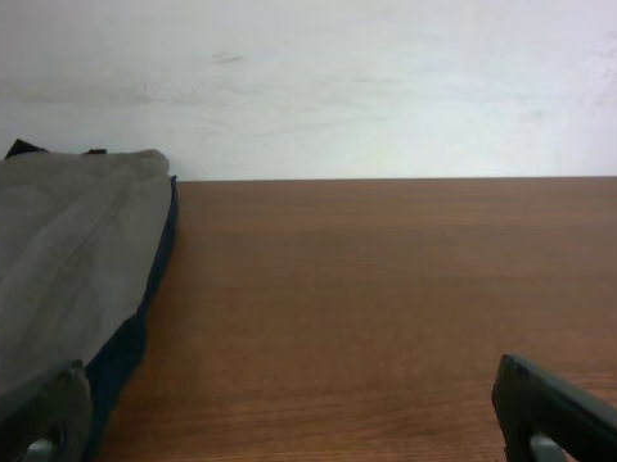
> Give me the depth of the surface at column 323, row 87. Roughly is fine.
58 cm
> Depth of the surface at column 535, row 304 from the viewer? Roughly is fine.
40 cm
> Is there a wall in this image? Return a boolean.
True
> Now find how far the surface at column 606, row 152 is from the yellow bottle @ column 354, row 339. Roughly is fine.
Yellow bottle not visible
